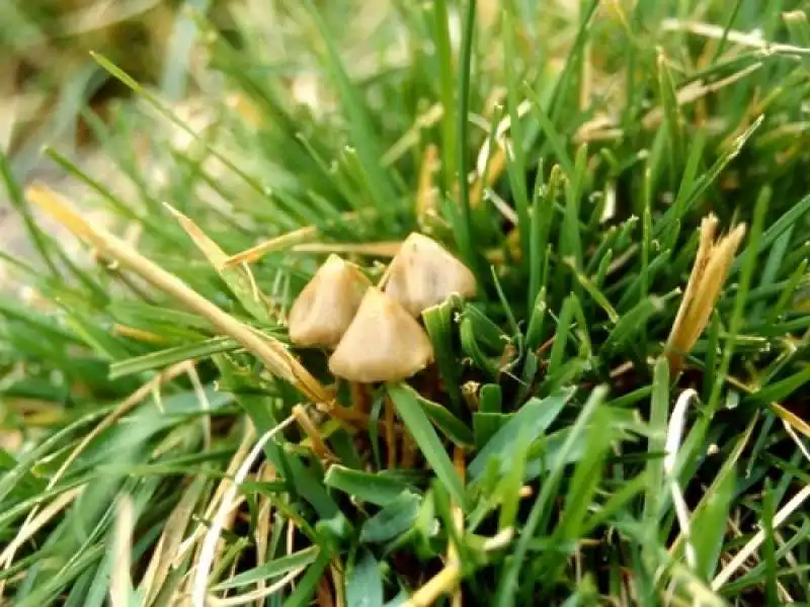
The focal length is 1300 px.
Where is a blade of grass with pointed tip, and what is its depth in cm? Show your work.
Pixel: (656, 444)
Edges: (652, 535), (662, 357)
Span in the image = sqrt((662 - 652)^2 + (535 - 357)^2) = 178 px
True span: about 2.1 cm
Distance from the camera = focal length * true span / span in the image = 1300 * 2.1 / 178 = 15.3 cm
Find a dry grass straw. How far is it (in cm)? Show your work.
Pixel: (180, 293)
Edges: (28, 188), (328, 397)
Span in the image = sqrt((328 - 28)^2 + (397 - 188)^2) = 366 px
True span: about 4.5 cm
Distance from the camera = focal length * true span / span in the image = 1300 * 4.5 / 366 = 16.0 cm
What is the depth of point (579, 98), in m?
0.210
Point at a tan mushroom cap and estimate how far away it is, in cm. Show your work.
Pixel: (381, 343)
Edges: (329, 368), (419, 325)
Span in the image = sqrt((419 - 329)^2 + (368 - 325)^2) = 100 px
True span: about 1.2 cm
Distance from the camera = focal length * true span / span in the image = 1300 * 1.2 / 100 = 15.6 cm
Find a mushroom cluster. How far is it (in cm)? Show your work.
Pixel: (378, 312)
Edges: (297, 344), (467, 269)
Span in the image = sqrt((467 - 297)^2 + (344 - 269)^2) = 186 px
True span: about 2.3 cm
Distance from the camera = focal length * true span / span in the image = 1300 * 2.3 / 186 = 16.1 cm
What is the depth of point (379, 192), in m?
0.199
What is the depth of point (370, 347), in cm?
15.7
